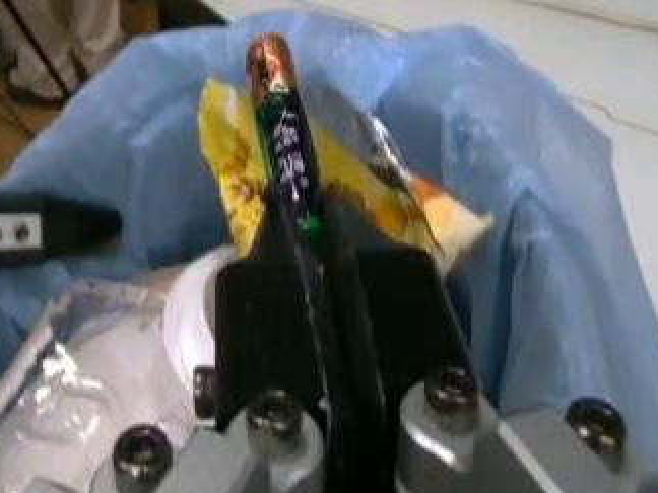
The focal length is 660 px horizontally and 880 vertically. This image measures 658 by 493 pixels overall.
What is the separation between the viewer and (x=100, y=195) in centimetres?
26.6

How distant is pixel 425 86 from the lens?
20.0 cm

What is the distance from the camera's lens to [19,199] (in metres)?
0.253

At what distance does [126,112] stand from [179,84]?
23 mm

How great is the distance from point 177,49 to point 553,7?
0.356 m

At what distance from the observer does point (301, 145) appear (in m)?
0.148

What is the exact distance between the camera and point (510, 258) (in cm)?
17.3

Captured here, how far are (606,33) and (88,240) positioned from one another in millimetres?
381

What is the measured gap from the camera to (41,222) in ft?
0.841

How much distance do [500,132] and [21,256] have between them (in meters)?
0.189

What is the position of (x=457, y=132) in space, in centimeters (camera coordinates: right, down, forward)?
(3.5, -2.4, 18.8)

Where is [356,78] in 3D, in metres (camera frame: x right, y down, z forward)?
(0.008, -0.041, 0.213)

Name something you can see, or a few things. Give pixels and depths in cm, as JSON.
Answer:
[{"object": "open bag", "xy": [531, 205], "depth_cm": 17.0}, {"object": "thin dark wrapper", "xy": [283, 136], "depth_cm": 14.9}]

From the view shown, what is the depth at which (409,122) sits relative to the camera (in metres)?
0.202

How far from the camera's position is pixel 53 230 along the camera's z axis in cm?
25.9
